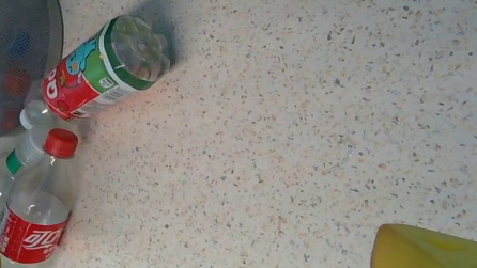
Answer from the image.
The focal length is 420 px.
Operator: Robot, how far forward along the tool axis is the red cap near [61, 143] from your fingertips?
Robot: 10.4 in in the pointing direction.
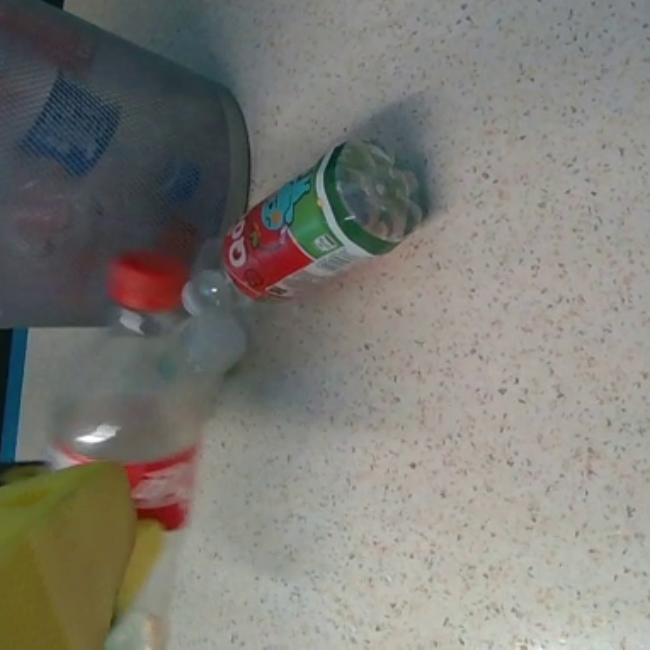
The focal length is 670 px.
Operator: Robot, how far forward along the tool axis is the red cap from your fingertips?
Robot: 9.2 in in the pointing direction.
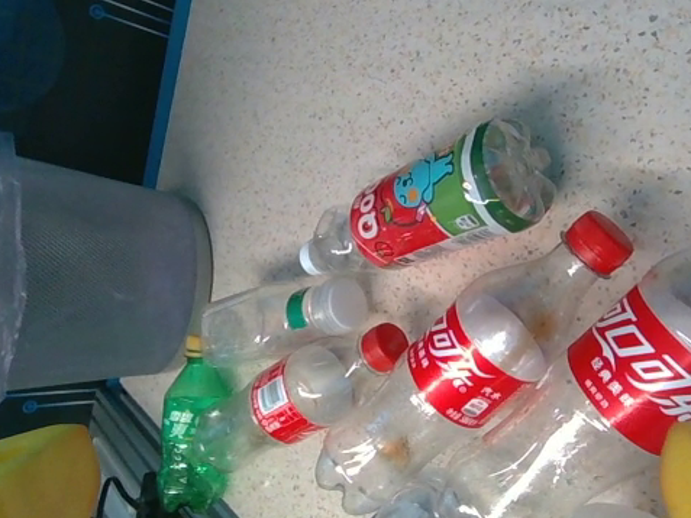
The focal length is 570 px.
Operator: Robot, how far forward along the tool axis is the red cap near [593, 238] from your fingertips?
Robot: 6.8 in in the pointing direction.
